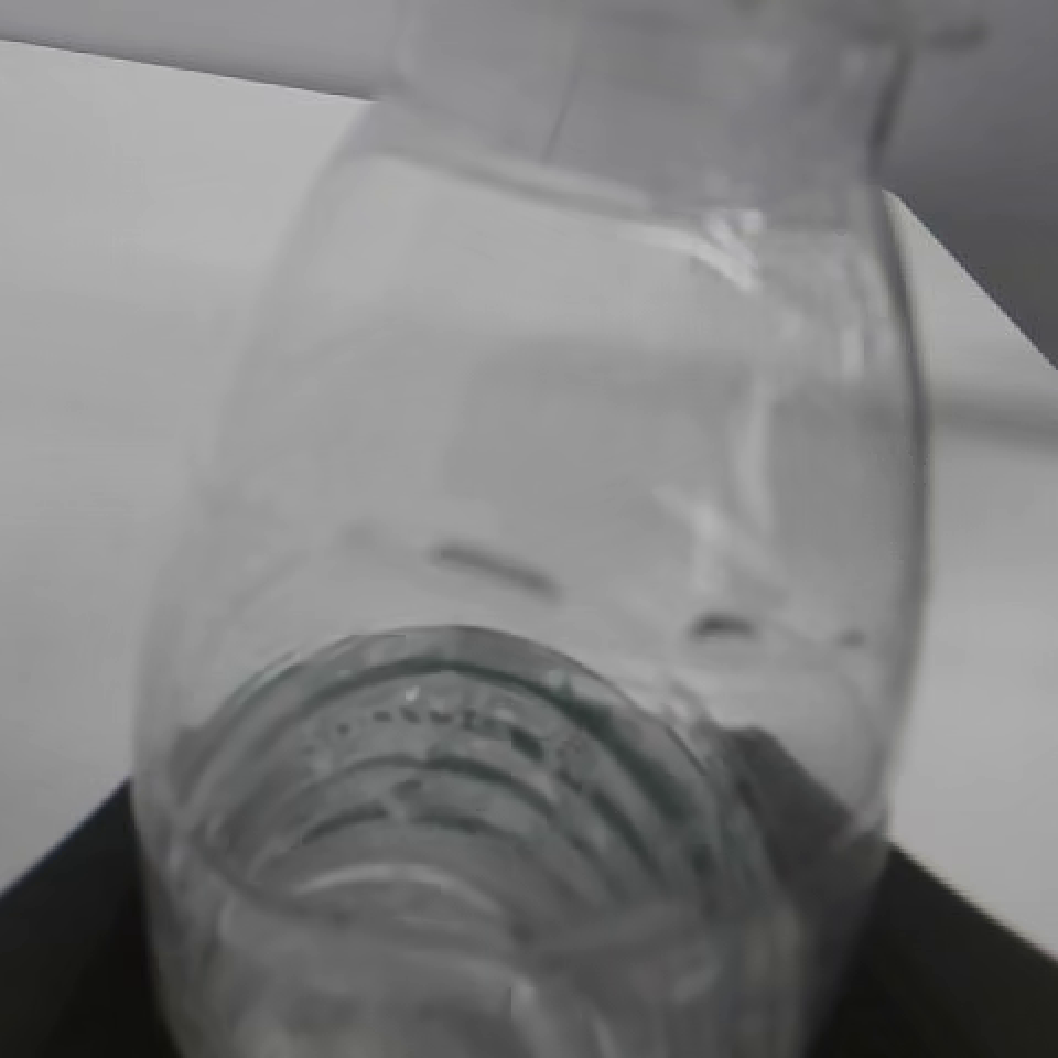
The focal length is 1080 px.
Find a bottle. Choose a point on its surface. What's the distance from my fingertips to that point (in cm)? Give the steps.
Where the fingertips would meet: at (465, 813), depth: about 12.0 cm
Bottle: at (532, 649), depth: about 24.3 cm
Ahead = object depth - fingertip depth = 24.3 - 12.0 = 12.3 cm
Right of the fingertips: about 1.8 cm
Down from the fingertips: about 0.0 cm
Distance = sqrt(ahead^2 + right^2 + down^2) = sqrt(12.3^2 + 1.8^2 + 0.0^2) = 12.4 cm
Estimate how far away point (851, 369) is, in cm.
40.2
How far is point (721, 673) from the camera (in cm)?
25.4
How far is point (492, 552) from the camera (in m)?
0.279
